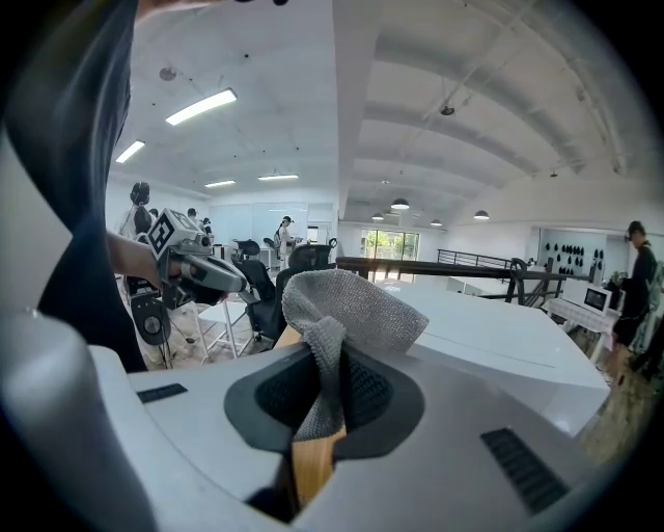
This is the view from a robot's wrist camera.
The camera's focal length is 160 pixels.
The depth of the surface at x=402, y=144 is 3125 millimetres.
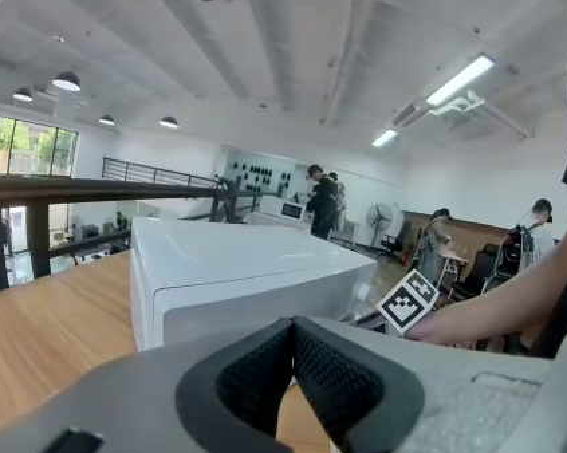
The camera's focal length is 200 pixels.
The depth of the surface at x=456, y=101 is 1798 millimetres.
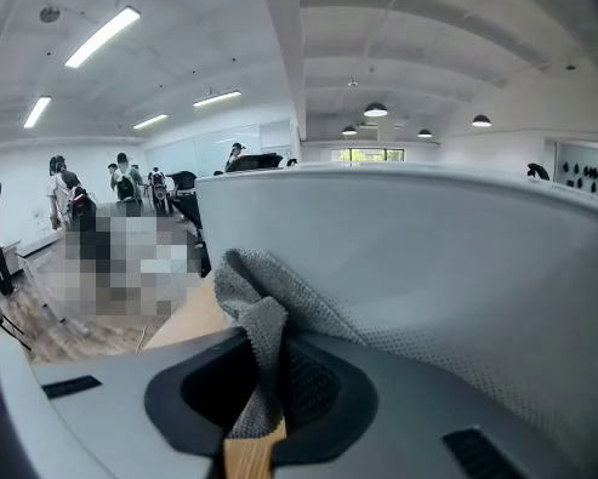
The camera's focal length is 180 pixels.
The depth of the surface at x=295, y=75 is 1839 millimetres.
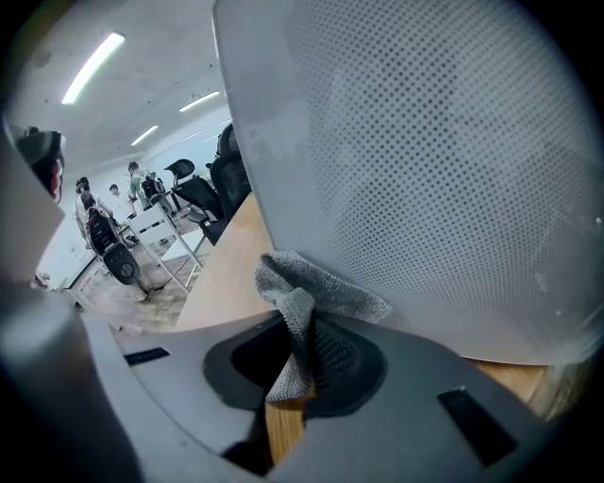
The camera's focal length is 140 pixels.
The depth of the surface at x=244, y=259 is 250 millimetres.
